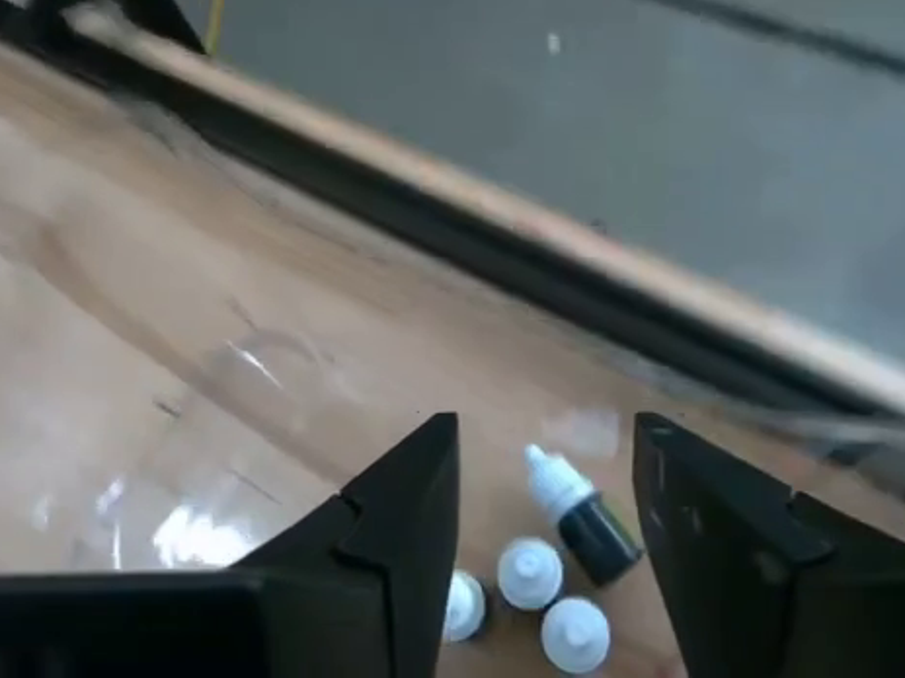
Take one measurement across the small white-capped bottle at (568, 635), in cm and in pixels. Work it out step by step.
True size ~ 1.8 cm
Edge pixels: (541, 635), (609, 635)
Size in the image = 609 - 541 = 68 px
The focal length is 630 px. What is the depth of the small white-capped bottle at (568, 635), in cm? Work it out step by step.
Depth = focal length * true size / size in the image = 630 * 1.8 / 68 = 16.7 cm
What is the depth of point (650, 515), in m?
0.094
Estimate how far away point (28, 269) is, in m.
0.284
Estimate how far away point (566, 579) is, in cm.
20.4
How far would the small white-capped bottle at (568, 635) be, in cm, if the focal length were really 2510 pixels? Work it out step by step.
Depth = focal length * true size / size in the image = 2510 * 1.8 / 68 = 66.4 cm
